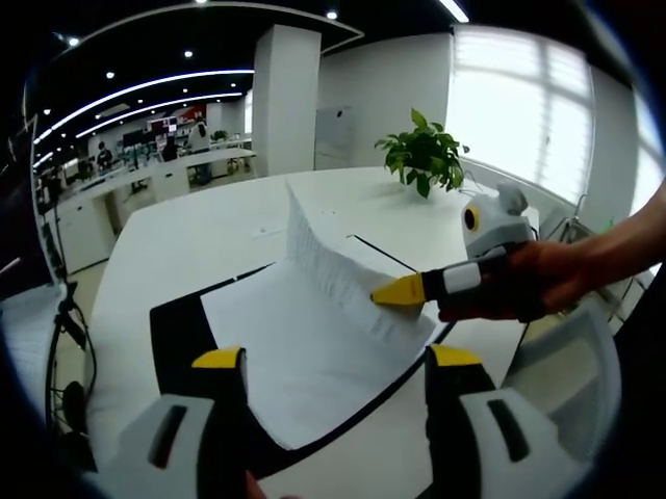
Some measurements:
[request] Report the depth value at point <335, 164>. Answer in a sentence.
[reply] The depth is 345.3 cm.
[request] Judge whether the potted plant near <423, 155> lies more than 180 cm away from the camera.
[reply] No
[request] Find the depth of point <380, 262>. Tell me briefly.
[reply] Around 44.3 cm.
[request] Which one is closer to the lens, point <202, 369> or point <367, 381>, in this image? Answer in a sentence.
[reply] That would be point <202, 369>.
